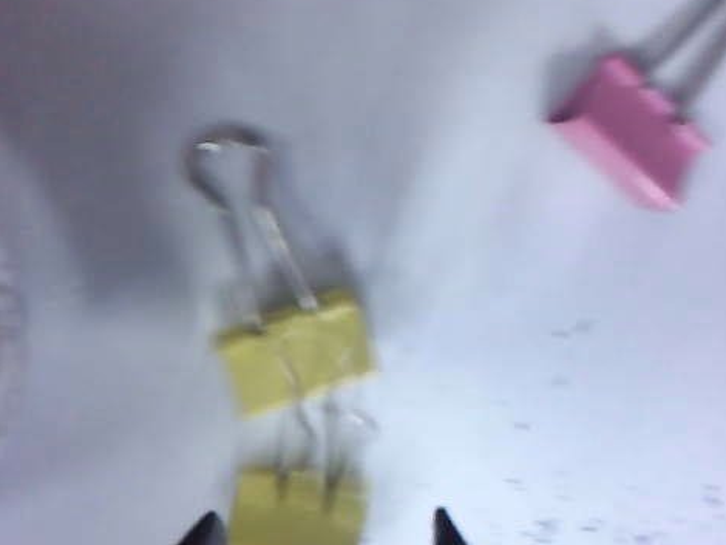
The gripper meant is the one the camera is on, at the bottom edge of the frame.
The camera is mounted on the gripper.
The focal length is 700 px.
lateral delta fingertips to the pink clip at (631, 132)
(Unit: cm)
4.8 cm right
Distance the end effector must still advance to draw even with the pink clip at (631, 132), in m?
About 0.053 m
